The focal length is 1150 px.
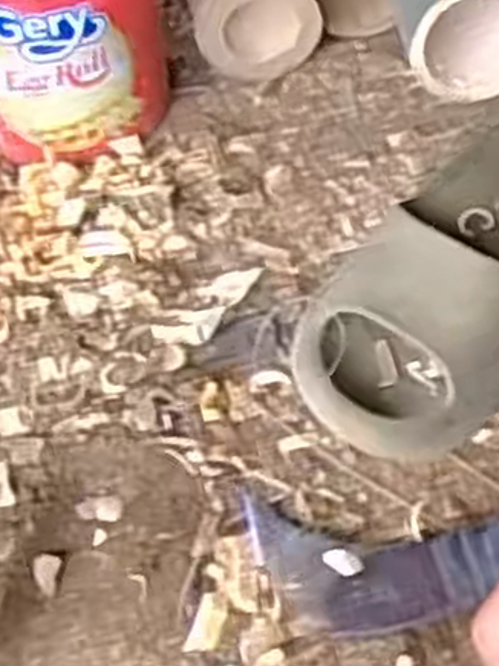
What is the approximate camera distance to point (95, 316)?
647 millimetres

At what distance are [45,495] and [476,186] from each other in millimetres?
289

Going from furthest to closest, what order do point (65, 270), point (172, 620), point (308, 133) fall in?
point (308, 133) > point (65, 270) > point (172, 620)

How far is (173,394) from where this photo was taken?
60.2cm

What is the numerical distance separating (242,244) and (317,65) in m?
0.17

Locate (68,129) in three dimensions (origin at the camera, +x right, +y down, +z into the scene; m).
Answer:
(-0.114, -0.128, 0.713)

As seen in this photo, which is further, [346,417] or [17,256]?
[17,256]

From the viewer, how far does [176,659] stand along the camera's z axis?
20.20 inches

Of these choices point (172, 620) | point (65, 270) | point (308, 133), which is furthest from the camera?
point (308, 133)

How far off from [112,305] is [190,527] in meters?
0.15

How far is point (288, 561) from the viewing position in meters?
0.53

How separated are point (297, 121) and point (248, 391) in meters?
0.22

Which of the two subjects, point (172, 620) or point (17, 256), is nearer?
point (172, 620)

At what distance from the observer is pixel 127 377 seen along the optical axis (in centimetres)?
61.1

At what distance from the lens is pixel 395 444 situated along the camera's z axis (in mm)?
548

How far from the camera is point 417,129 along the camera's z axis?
0.72 meters

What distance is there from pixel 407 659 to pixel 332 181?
0.31 meters

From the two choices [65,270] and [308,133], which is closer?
[65,270]

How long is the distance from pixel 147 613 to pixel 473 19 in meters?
0.34

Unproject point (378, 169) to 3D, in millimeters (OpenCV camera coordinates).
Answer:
(80, -102, 704)

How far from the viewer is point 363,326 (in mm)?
596

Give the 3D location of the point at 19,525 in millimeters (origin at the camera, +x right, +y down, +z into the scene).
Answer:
(-108, 90, 554)

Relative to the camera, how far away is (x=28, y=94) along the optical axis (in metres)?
0.69
